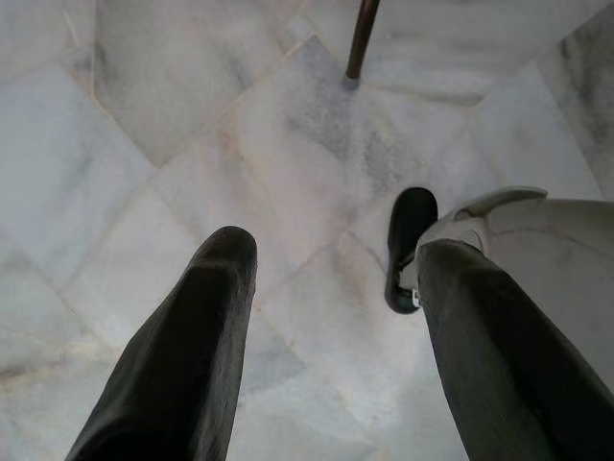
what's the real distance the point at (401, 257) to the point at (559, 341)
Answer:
54.0 centimeters
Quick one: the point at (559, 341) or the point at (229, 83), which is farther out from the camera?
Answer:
The point at (229, 83)
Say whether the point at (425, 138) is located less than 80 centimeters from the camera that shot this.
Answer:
Yes
